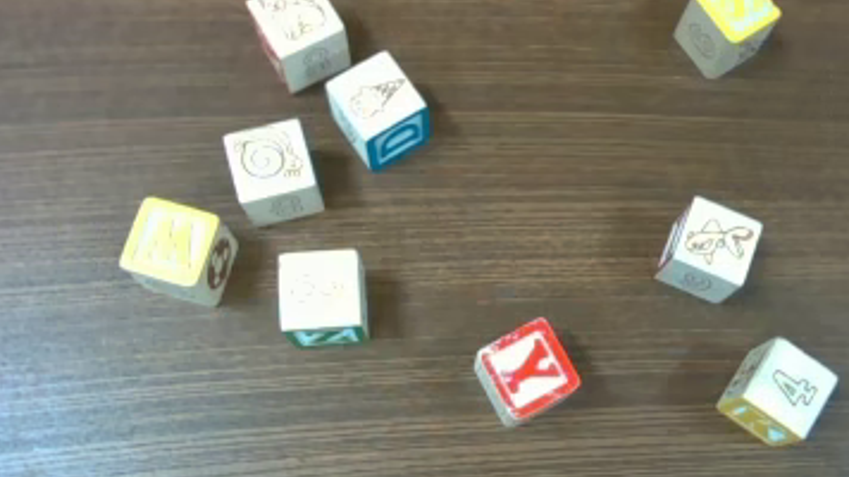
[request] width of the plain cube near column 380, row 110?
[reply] Close to 1.3 in.
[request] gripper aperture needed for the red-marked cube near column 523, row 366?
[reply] Best guess: 1.3 in.
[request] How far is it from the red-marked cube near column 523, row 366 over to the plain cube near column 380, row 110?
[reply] ~4.6 in
